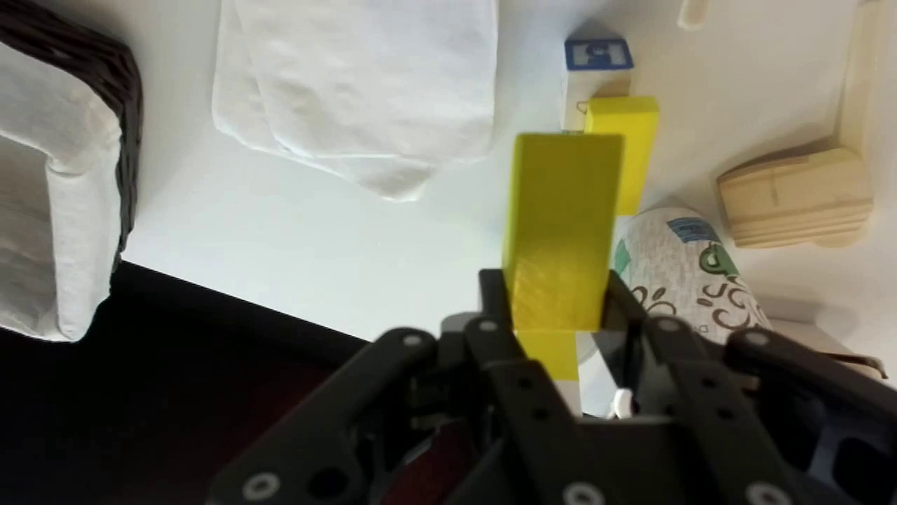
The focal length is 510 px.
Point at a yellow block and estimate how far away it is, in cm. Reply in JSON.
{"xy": [565, 177], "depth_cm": 14.9}
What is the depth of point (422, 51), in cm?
25.1
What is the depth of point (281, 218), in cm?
34.8
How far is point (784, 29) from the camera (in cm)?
23.3
